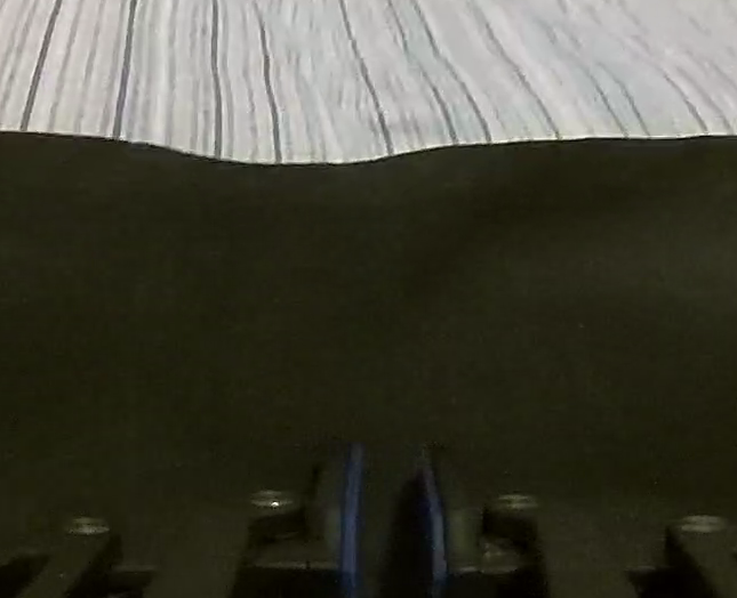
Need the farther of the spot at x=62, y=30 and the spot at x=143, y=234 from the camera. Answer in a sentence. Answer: Between the spot at x=62, y=30 and the spot at x=143, y=234, the object deeper in the scene is the spot at x=62, y=30.
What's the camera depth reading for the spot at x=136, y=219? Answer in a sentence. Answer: In this image, the depth of the spot at x=136, y=219 is roughly 18 cm.
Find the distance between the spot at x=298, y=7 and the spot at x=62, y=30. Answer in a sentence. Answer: The estimated distance from the spot at x=62, y=30 to the spot at x=298, y=7 is 9 cm.
